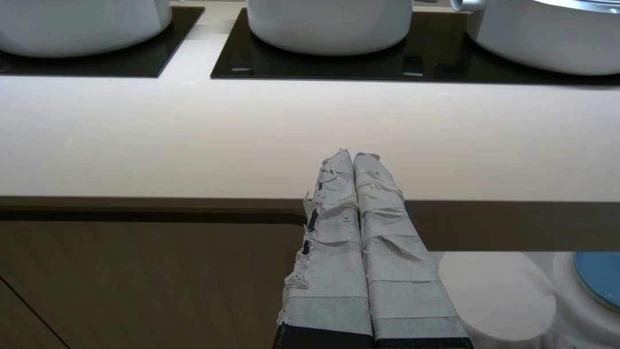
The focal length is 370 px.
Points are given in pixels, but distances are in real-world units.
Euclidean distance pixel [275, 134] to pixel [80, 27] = 38.7 cm
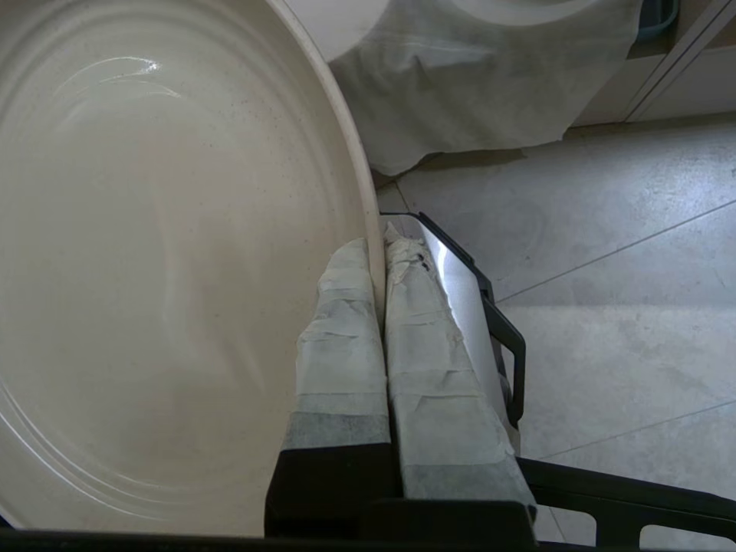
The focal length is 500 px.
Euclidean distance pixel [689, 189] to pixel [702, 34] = 48.0 cm
